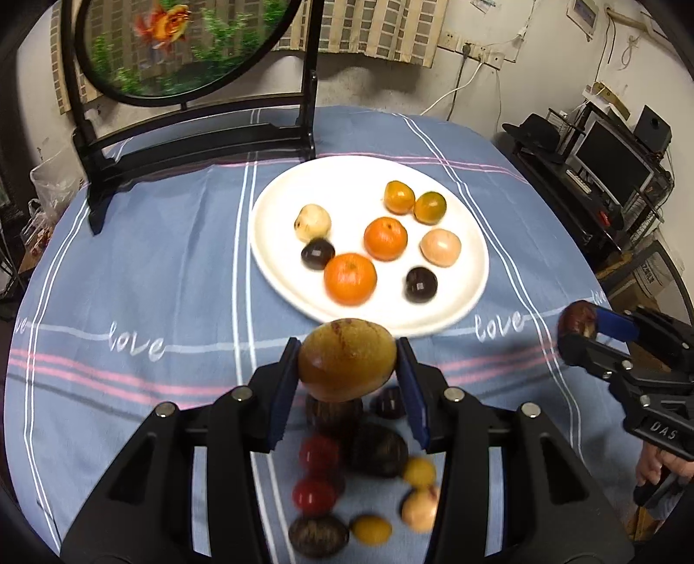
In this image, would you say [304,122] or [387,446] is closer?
[387,446]

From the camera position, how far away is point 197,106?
259 mm

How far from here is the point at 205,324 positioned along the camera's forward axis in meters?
0.21

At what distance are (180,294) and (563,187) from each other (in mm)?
1259

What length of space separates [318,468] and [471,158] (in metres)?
0.51

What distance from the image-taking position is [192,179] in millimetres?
320

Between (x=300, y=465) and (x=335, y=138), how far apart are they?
44.8 centimetres

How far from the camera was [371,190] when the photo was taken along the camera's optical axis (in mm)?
333

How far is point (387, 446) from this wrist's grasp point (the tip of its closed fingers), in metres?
0.10

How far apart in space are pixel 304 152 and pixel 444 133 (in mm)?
314

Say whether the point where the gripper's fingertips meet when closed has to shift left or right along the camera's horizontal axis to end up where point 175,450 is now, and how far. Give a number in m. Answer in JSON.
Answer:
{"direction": "left", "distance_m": 0.047}

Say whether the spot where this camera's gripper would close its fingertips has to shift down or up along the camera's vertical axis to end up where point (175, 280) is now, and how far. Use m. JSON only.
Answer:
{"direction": "up", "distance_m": 0.029}

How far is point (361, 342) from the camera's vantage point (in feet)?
0.33

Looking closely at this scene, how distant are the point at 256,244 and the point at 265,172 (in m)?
0.17

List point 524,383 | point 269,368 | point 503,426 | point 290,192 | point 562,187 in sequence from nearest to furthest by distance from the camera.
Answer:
point 503,426 → point 269,368 → point 524,383 → point 290,192 → point 562,187

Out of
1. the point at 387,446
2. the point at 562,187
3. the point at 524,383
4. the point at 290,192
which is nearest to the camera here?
the point at 387,446

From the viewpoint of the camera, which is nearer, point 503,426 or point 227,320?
point 503,426

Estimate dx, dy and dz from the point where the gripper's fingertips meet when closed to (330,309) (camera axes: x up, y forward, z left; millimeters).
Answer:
(5, 95, 13)

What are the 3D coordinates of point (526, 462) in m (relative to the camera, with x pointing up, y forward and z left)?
(-0.048, 0.043, -0.046)

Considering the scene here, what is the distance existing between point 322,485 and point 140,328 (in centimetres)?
20.8

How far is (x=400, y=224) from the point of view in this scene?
0.26m

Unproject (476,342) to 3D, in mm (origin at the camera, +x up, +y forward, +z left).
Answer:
(-67, 236, -128)

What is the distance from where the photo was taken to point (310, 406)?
0.571 ft

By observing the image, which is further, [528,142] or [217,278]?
[528,142]

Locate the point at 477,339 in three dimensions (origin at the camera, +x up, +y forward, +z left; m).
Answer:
(-0.064, 0.238, -0.131)

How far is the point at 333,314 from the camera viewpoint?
0.22 metres

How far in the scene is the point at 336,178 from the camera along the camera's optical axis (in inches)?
12.89
